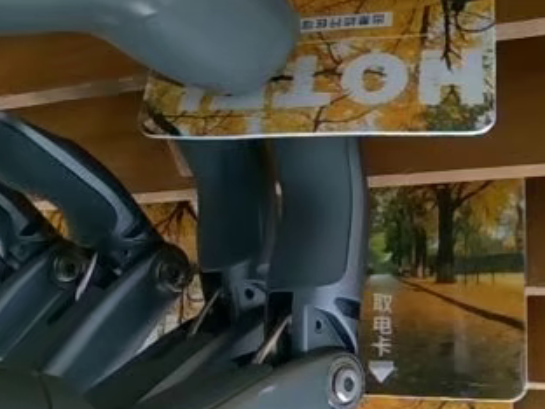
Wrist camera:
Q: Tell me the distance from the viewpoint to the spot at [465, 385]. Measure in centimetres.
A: It's about 15.1cm away.
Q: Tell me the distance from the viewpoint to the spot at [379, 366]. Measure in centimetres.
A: It's about 15.8cm away.
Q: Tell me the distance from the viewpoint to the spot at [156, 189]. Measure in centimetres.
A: It's about 16.8cm away.
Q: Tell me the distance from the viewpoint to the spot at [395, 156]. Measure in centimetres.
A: It's about 14.7cm away.
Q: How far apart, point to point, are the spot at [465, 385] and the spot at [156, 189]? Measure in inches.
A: They're about 3.0in apart.
